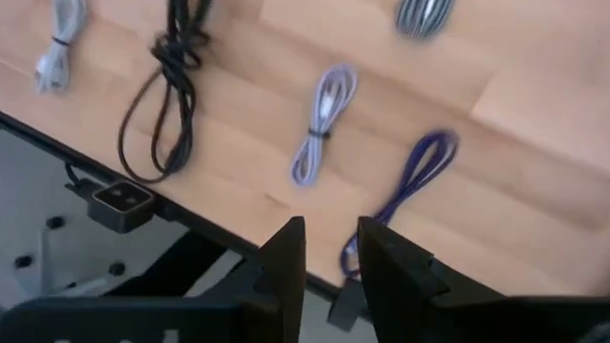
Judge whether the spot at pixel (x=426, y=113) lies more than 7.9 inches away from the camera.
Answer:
Yes.
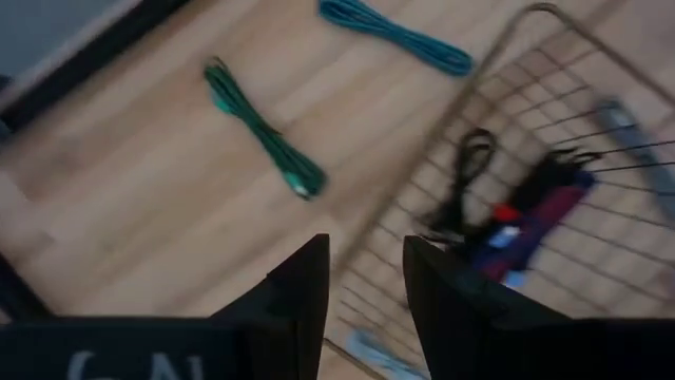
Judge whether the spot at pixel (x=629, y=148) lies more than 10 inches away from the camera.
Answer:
Yes.
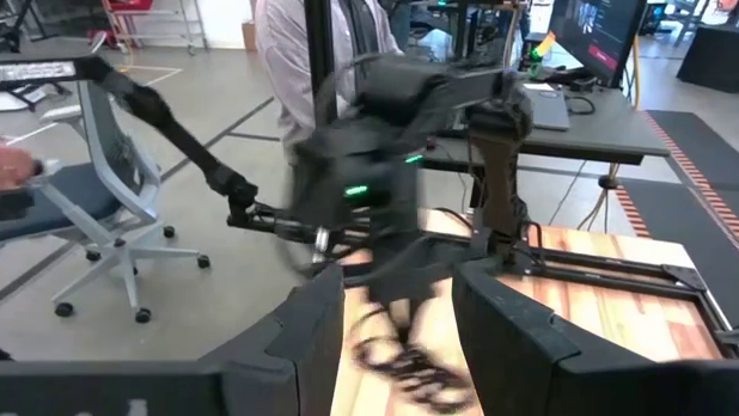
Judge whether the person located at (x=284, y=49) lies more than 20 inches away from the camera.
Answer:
Yes.
